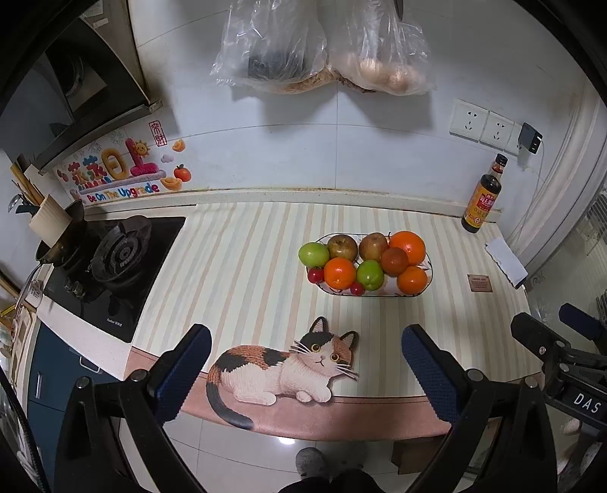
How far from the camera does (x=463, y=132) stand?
0.39m

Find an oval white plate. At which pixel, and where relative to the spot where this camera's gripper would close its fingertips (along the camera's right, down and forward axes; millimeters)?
[428,261], offset (277, -26, 341)

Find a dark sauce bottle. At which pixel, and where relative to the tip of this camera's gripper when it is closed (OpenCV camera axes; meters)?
(483, 197), offset (0.460, -0.191, 0.324)

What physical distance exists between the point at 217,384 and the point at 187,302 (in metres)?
0.20

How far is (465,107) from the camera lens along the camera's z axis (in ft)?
1.11

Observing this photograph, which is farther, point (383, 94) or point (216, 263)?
point (216, 263)

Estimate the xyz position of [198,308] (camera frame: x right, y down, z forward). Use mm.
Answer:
(-232, 111, 462)

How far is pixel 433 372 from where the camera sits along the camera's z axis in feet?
0.25

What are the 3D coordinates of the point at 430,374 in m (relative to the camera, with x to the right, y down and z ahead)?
(0.053, 0.049, 0.079)

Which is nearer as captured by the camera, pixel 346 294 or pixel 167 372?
pixel 167 372

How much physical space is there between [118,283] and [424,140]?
2.860 feet

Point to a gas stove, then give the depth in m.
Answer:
(114, 261), 0.522 m

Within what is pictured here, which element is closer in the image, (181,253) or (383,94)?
(383,94)

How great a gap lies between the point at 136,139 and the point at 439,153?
2.710 feet

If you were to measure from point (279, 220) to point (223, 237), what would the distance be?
15.6cm

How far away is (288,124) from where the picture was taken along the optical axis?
0.46 m

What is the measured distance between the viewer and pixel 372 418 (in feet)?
1.04

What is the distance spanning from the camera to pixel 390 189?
0.58 m

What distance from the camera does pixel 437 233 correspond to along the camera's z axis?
0.55 meters

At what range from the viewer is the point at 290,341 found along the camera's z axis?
16.35 inches
